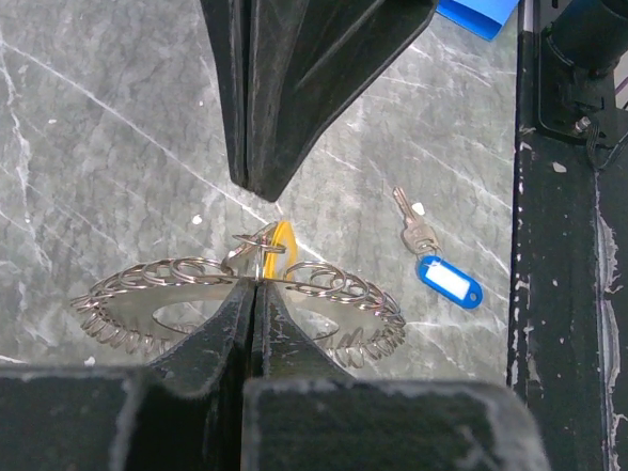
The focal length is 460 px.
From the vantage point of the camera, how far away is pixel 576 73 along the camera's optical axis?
415 millimetres

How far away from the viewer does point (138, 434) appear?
33 millimetres

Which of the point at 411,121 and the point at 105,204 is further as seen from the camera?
the point at 411,121

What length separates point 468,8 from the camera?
0.418 m

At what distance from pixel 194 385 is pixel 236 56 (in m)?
0.089

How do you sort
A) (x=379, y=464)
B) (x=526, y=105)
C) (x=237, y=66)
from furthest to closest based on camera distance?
1. (x=526, y=105)
2. (x=237, y=66)
3. (x=379, y=464)

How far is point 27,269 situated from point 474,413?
0.308 m

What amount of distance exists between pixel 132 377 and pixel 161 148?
316 millimetres

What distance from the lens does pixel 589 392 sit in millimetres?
313

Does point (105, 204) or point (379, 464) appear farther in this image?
point (105, 204)

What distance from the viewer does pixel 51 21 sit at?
1.152 feet

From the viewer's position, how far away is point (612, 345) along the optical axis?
327 millimetres

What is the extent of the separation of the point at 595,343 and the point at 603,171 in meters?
0.144

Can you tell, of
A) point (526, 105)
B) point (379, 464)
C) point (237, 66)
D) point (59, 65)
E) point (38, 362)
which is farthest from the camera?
point (526, 105)

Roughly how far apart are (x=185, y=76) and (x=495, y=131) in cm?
25.4

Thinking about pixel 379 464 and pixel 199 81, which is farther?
pixel 199 81

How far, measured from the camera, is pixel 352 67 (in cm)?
14.4

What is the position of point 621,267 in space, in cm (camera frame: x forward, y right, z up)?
(35.3, 22.3, -2.3)

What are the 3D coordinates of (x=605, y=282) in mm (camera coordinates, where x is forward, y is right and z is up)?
(345, 207, -34)

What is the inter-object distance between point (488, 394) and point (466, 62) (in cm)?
43.2

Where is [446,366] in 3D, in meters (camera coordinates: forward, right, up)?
(0.303, 0.085, -0.084)

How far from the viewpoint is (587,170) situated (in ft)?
1.273

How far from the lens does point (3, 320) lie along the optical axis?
0.260 m
